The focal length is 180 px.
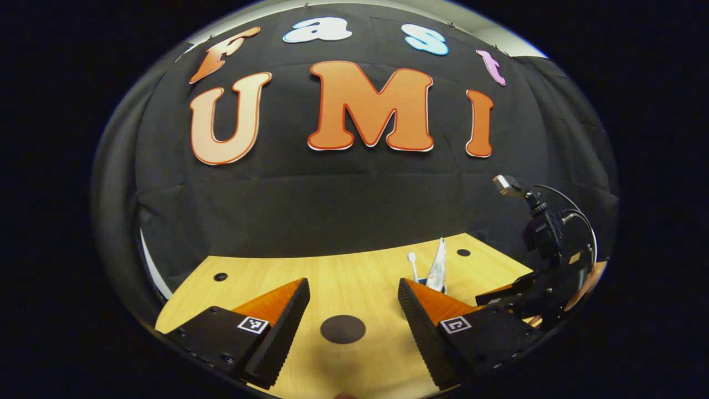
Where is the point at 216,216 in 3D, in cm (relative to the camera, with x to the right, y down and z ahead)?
(-49.5, 6.1, 49.0)

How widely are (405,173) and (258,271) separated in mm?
639

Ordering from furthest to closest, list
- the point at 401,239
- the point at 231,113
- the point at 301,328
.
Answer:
the point at 401,239, the point at 231,113, the point at 301,328

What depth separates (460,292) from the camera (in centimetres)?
38.6

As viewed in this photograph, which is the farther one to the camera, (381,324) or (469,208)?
(469,208)

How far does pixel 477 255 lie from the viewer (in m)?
0.571

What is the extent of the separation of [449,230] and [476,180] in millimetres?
286

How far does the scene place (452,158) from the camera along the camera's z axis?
569mm

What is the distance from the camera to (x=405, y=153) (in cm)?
53.2

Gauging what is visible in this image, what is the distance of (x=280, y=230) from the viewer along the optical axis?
22.00 inches

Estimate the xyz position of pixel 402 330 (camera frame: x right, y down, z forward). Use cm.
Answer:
(11.1, 33.7, 28.7)

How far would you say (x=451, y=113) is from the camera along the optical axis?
1.613 ft

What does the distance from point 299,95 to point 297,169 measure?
0.843 feet

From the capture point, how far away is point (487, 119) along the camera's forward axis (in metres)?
0.516

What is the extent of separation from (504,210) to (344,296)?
100.7 cm

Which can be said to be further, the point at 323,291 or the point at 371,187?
the point at 371,187

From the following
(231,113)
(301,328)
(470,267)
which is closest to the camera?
(301,328)

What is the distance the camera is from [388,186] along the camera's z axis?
569mm

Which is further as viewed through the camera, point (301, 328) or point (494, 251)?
point (494, 251)

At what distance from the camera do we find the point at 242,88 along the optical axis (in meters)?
0.352

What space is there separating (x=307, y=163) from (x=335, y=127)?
0.144m

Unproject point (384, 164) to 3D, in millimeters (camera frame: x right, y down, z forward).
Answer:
(96, -133, 536)

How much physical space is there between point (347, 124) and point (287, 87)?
0.233 metres
